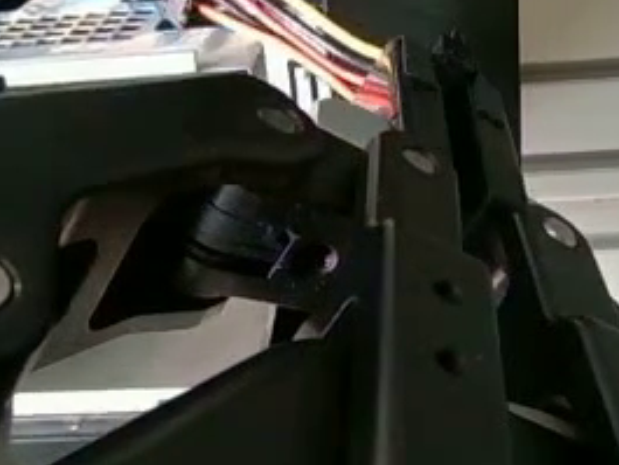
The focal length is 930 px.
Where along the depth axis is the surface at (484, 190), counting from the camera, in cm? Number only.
13.8
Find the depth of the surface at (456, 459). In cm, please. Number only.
7.5
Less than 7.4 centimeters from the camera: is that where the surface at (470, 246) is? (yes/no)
no
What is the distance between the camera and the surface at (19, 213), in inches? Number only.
3.3
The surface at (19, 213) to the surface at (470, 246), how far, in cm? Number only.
6.9
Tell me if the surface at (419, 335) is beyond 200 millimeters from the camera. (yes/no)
no
